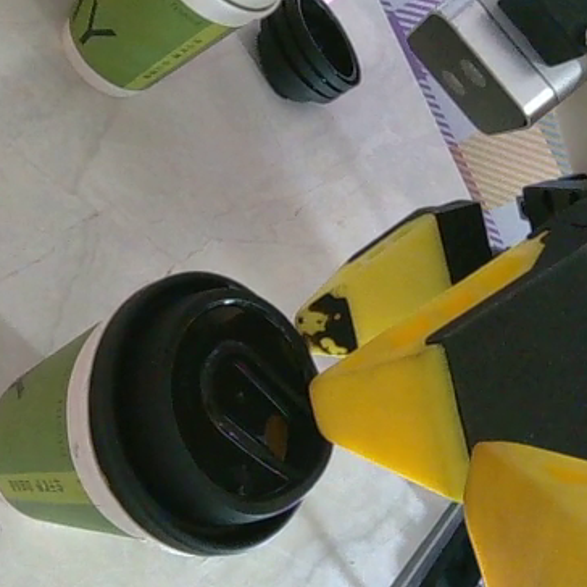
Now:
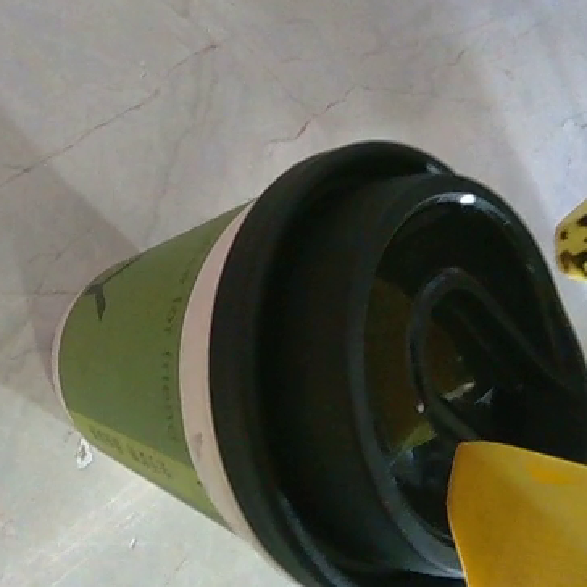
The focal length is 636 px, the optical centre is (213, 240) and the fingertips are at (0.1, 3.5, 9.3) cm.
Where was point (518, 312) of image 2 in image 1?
[281, 369]
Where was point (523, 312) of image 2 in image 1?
[284, 369]
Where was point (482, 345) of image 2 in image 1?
[259, 388]
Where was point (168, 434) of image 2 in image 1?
[60, 453]
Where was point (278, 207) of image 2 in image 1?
[124, 315]
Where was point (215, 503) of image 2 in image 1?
[87, 491]
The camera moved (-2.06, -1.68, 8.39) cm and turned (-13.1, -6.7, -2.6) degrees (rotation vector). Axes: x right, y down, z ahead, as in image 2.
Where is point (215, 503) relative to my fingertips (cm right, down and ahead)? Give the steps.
In image 1: (87, 491)
Lens distortion: small
Corrected for the turn = (87, 491) rotated by (13.1, 6.7, 2.6) degrees = (161, 328)
Parallax in y = 328 - 503 = -175 px
Pixels from centre = 328 - 240 = 88 px
Depth = (focal length * move down - pixels from centre * move ahead) / parallax = (636 * (-1.68) - 88 * 8.39) / (-175) = (-1068.48 - 738.32) / (-175) = -1806.8 / (-175) = 10.3 cm
Right of the camera = (x - centre x) * depth / focal length = (215 - 213) * 10.3 / 636 = 0.0 cm
Down from the camera = (y - centre y) * depth / focal length = (503 - 240) * 10.3 / 636 = 4.3 cm
Offset = (right, down, depth) - fingertips = (0.0, 4.3, 10.3) - (0.1, 3.5, 9.3) = (-0.1, 0.8, 1.0) cm
Between the fingers? maybe
